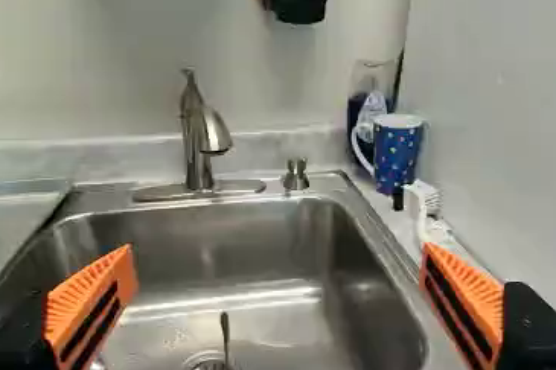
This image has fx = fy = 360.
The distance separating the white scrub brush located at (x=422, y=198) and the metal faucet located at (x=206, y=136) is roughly 0.37 m.
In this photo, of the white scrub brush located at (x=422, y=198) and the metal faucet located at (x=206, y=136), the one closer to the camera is the metal faucet.
